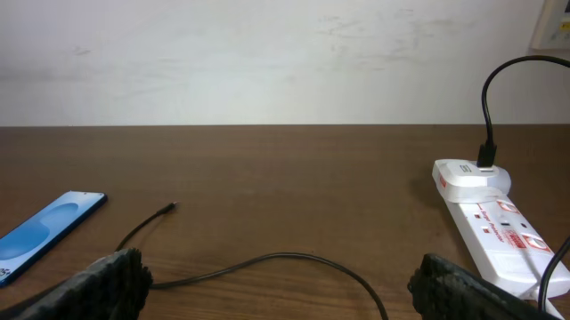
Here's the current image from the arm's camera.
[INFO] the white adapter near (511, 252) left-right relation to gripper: right
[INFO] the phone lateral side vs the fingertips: left
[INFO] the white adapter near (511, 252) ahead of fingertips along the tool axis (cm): 13.8
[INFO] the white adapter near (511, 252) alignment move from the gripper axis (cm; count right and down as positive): 21.5, 12.1
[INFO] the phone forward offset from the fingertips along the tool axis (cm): 21.4
